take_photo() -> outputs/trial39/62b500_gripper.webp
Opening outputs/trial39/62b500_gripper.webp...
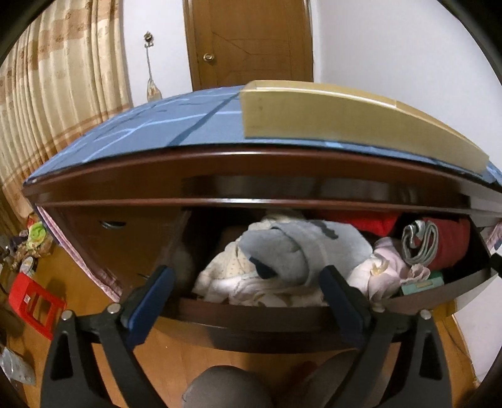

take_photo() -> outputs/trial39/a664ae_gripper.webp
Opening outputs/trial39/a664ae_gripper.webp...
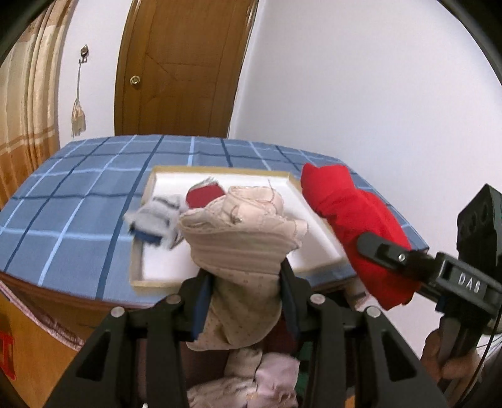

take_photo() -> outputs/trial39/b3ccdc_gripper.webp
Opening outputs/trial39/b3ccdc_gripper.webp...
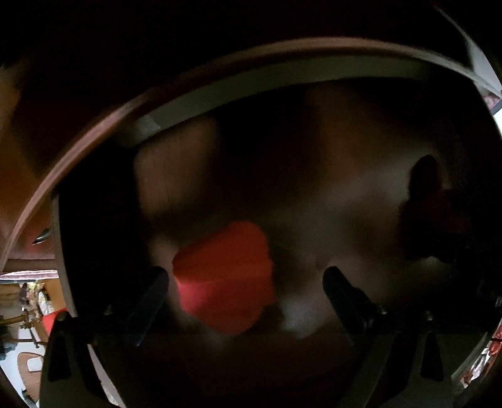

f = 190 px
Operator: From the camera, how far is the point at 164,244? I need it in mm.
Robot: The depth of the point at 164,244 is 128mm.
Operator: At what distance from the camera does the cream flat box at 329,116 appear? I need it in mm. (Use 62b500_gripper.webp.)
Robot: The z-distance from the camera to the cream flat box at 329,116 is 96mm.
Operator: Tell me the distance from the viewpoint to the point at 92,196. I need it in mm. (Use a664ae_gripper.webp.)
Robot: The camera sees the point at 92,196 at a depth of 279mm.
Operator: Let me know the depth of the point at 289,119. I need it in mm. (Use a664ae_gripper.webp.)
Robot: Looking through the camera, the point at 289,119 is about 1033mm away.
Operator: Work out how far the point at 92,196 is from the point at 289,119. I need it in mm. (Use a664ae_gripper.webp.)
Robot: distance from the point at 92,196 to the point at 289,119 is roughly 1074mm
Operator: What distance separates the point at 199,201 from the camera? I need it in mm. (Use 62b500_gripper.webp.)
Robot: The camera sees the point at 199,201 at a depth of 136mm.
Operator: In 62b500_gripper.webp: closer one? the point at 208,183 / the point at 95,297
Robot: The nearer to the camera, of the point at 208,183 and the point at 95,297, is the point at 208,183.
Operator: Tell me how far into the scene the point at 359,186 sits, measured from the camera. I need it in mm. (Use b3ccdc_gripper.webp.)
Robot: The z-distance from the camera to the point at 359,186 is 117mm.
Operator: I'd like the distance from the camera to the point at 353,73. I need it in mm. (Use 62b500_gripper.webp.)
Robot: Along the camera's viewing axis, the point at 353,73 is 824mm out.
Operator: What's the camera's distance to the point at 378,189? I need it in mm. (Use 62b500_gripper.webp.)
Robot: The distance between the camera and the point at 378,189 comes out to 108mm.
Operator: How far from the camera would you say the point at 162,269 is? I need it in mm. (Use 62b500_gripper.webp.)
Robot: Relative to the camera, the point at 162,269 sits at a depth of 98mm.
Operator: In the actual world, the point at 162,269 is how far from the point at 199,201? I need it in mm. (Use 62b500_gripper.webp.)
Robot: A straight line from the point at 162,269 to the point at 199,201 would be 57mm long.
